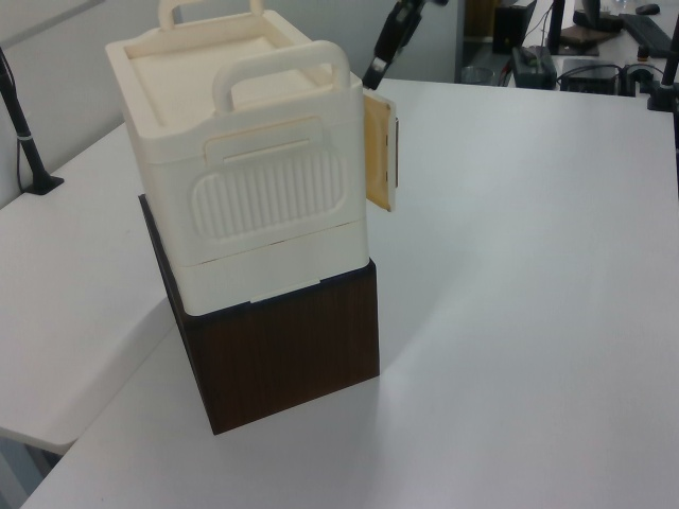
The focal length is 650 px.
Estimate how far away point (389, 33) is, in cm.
78.1
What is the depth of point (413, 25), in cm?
80.3
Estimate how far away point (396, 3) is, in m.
0.799
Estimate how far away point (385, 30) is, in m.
0.781
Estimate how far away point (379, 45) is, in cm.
80.1
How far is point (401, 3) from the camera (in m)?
0.777
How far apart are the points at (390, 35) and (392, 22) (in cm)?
1.8
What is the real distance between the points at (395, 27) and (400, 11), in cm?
2.0
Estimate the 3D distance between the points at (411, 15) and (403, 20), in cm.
2.5
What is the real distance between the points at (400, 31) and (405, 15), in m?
0.019
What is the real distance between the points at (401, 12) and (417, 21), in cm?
3.7
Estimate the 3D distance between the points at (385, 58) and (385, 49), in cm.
1.9
